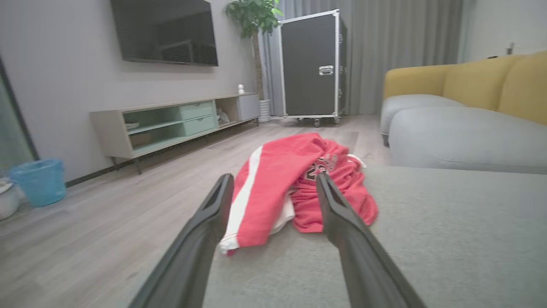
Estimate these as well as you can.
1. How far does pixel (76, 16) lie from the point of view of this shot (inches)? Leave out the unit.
55.5
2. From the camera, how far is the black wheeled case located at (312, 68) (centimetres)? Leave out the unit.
255.1
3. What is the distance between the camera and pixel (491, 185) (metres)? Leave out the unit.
0.335
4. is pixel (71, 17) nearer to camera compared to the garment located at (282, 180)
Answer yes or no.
No.
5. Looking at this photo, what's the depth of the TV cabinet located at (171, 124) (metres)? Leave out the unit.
1.880
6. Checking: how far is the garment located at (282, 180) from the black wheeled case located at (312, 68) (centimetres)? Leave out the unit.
258.4
